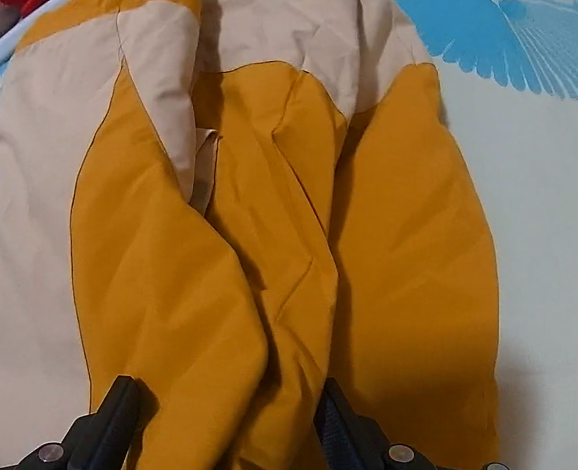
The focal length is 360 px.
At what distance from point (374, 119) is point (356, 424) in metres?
0.18

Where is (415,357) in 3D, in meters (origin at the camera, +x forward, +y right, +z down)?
(0.155, 0.062, 0.055)

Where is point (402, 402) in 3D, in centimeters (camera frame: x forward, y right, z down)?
(14.8, 5.6, 7.5)

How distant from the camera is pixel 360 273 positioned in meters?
0.18

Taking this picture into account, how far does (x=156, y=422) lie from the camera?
0.09m

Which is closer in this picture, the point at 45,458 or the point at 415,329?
the point at 45,458

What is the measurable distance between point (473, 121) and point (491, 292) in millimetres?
117

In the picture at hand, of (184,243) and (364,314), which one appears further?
(364,314)

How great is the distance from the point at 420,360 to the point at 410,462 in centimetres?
9.3

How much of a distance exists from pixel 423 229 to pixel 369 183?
0.04 meters

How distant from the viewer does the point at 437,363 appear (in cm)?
15.2

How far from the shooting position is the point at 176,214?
123mm

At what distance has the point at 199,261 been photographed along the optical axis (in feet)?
0.39

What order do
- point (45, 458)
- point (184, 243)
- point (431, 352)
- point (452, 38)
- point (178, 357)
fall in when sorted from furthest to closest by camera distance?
point (452, 38) → point (431, 352) → point (184, 243) → point (178, 357) → point (45, 458)

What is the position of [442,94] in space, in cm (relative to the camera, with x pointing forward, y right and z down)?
(22.7, 11.3, -10.3)

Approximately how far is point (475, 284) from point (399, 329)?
0.05 m

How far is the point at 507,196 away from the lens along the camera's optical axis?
189mm

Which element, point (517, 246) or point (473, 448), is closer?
point (473, 448)

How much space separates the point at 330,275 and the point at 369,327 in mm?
50

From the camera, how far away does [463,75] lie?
0.758ft

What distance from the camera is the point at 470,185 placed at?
0.620 feet

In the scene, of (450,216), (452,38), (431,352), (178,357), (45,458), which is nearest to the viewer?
(45,458)

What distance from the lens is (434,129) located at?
7.96 inches
